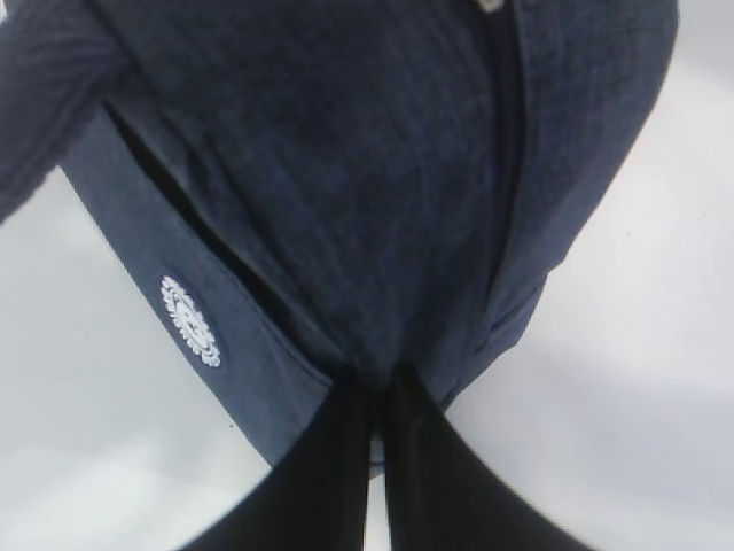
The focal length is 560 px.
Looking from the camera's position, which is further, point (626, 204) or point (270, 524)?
point (626, 204)

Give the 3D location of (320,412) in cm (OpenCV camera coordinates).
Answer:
(-0.8, 2.6, 9.6)

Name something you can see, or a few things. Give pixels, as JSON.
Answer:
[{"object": "small white emblem", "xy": [189, 320]}]

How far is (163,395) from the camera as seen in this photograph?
206 mm

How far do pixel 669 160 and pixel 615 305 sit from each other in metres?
0.101

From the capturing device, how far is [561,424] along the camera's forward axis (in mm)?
214

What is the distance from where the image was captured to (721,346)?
0.240 meters

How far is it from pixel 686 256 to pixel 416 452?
0.230m

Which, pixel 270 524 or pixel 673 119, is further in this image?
pixel 673 119

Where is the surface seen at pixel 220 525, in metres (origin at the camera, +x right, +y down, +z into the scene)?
(-0.017, 0.031, 0.067)

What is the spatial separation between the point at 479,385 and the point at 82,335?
153 mm

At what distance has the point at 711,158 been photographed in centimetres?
30.0

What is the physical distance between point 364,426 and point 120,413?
0.141 meters

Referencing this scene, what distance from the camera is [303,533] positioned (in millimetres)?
64

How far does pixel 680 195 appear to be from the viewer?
0.283 metres

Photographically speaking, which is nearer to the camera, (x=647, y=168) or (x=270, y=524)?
(x=270, y=524)

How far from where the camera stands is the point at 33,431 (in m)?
0.195

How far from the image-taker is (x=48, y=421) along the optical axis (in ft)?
0.647
